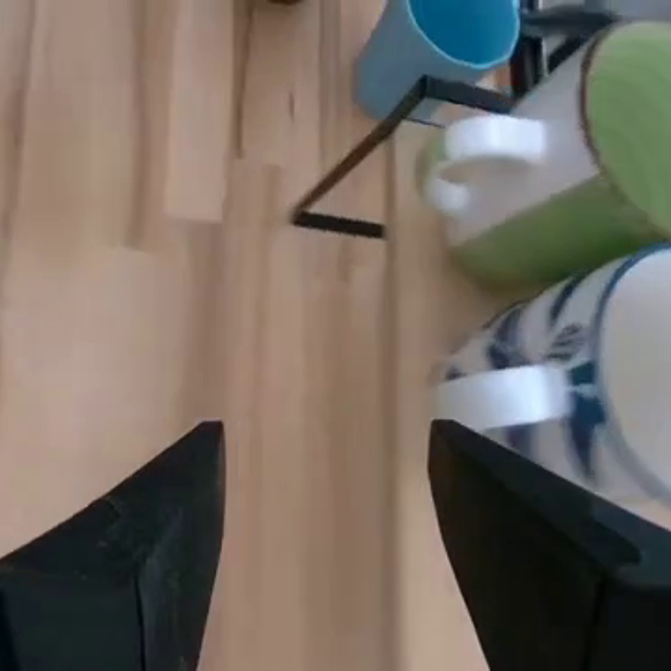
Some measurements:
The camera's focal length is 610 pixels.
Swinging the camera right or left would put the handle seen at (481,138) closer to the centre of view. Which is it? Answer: right
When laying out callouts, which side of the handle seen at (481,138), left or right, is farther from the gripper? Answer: right
